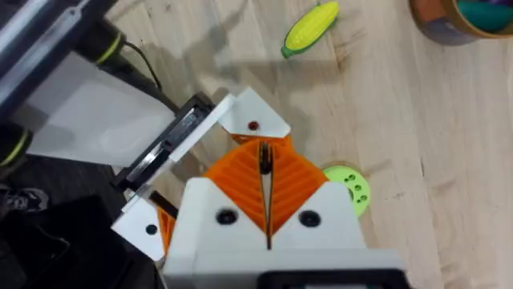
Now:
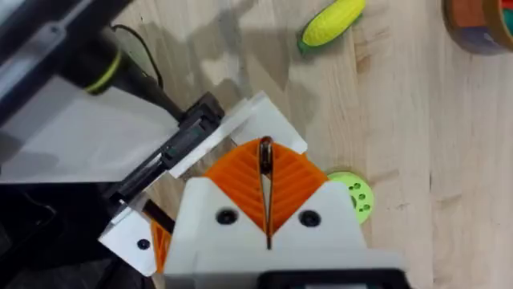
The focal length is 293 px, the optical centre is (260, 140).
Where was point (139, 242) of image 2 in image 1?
[147, 228]
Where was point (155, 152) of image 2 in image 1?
[156, 139]
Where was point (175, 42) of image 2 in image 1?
[172, 57]
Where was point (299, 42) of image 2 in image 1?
[283, 47]
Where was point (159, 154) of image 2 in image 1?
[160, 142]
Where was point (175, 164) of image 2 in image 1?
[175, 148]
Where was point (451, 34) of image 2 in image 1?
[421, 29]
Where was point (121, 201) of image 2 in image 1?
[129, 189]
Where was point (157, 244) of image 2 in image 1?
[164, 230]
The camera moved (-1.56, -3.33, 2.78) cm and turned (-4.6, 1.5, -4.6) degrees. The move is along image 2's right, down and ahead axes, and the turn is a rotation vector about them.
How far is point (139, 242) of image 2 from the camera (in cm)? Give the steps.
Match in image 1: (147, 228)
Lens distortion: small
Without the rotation = (147, 228) rotated by (4.6, -1.5, 4.6) degrees = (135, 194)
Shift in y = 194 - 242 = -48 px
Pixels from centre = 194 - 140 = 54 px
Depth = (focal length * move down - pixels from centre * move ahead) / shift = (293 * (-3.33) - 54 * 2.78) / (-48) = (-975.69 - 150.12) / (-48) = -1125.81 / (-48) = 23.5 cm
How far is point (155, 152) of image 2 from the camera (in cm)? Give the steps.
Match in image 1: (156, 139)
Lens distortion: small
Without the rotation = (156, 139) rotated by (4.6, -1.5, 4.6) degrees = (148, 107)
Shift in y = 107 - 152 = -45 px
Pixels from centre = 107 - 140 = -33 px
Depth = (focal length * move down - pixels from centre * move ahead) / shift = (293 * (-3.33) - (-33) * 2.78) / (-45) = (-975.69 - (-91.74)) / (-45) = -883.95 / (-45) = 19.6 cm
